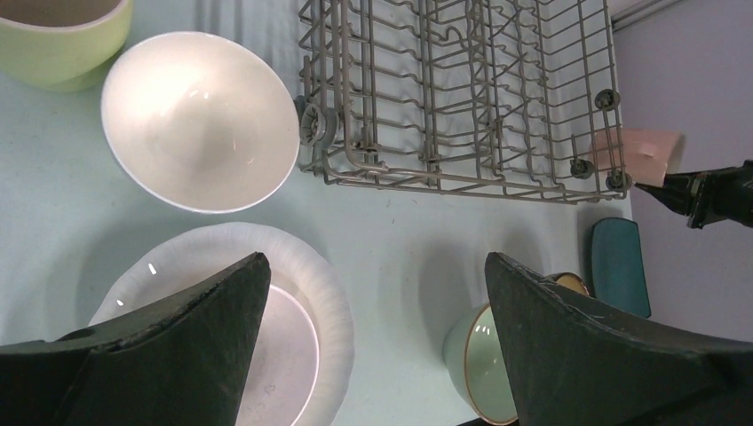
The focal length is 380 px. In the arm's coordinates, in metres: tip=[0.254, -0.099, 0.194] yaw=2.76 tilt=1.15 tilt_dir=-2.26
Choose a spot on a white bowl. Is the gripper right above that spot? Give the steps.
White bowl: pixel (200, 117)
Where the gripper would land: (241, 269)
Error right in the image ≈ -0.040 m
Error up in the image ≈ 0.115 m
Image right, in the arm's axes = (cos(yaw), sin(yaw)) = (cos(2.76), sin(2.76)) = (-0.928, 0.372)
Image up, in the arm's axes = (-sin(yaw), cos(yaw)) = (-0.372, -0.928)
Move = error right × image right + error up × image up = -0.040 × (-0.928, 0.372) + 0.115 × (-0.372, -0.928) = (-0.006, -0.122) m
New position = tip + move = (0.254, -0.099) + (-0.006, -0.122) = (0.248, -0.221) m
Length of the move = √((-0.006)² + (-0.122)²) = 0.122 m
Lined up (within 0.02 m)? 0.122 ≥ 0.02, so no
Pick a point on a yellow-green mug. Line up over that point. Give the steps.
Yellow-green mug: pixel (61, 35)
Where the gripper would land: (241, 269)
Error right in the image ≈ -0.114 m
Error up in the image ≈ 0.103 m
Image right, in the arm's axes = (cos(yaw), sin(yaw)) = (cos(2.76), sin(2.76)) = (-0.928, 0.372)
Image up, in the arm's axes = (-sin(yaw), cos(yaw)) = (-0.372, -0.928)
Move = error right × image right + error up × image up = -0.114 × (-0.928, 0.372) + 0.103 × (-0.372, -0.928) = (0.067, -0.138) m
New position = tip + move = (0.254, -0.099) + (0.067, -0.138) = (0.321, -0.237) m
Length of the move = √(0.067² + (-0.138)²) = 0.153 m
Lined up already (within 0.02 m)? 0.153 ≥ 0.02, so no
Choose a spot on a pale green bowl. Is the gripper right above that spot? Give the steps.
Pale green bowl: pixel (479, 376)
Where the gripper would land: (241, 269)
Error right in the image ≈ 0.256 m
Error up in the image ≈ -0.112 m
Image right, in the arm's axes = (cos(yaw), sin(yaw)) = (cos(2.76), sin(2.76)) = (-0.928, 0.372)
Image up, in the arm's axes = (-sin(yaw), cos(yaw)) = (-0.372, -0.928)
Move = error right × image right + error up × image up = 0.256 × (-0.928, 0.372) + (-0.112) × (-0.372, -0.928) = (-0.196, 0.199) m
New position = tip + move = (0.254, -0.099) + (-0.196, 0.199) = (0.058, 0.100) m
Length of the move = √((-0.196)² + 0.199²) = 0.279 m
Lined up (within 0.02 m)? 0.279 ≥ 0.02, so no
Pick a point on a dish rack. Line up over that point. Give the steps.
Dish rack: pixel (411, 98)
Where the gripper would land: (241, 269)
Error right in the image ≈ 0.173 m
Error up in the image ≈ 0.193 m
Image right, in the arm's axes = (cos(yaw), sin(yaw)) = (cos(2.76), sin(2.76)) = (-0.928, 0.372)
Image up, in the arm's axes = (-sin(yaw), cos(yaw)) = (-0.372, -0.928)
Move = error right × image right + error up × image up = 0.173 × (-0.928, 0.372) + 0.193 × (-0.372, -0.928) = (-0.232, -0.115) m
New position = tip + move = (0.254, -0.099) + (-0.232, -0.115) = (0.022, -0.214) m
Length of the move = √((-0.232)² + (-0.115)²) = 0.259 m
Lined up already (within 0.02 m)? 0.259 ≥ 0.02, so no
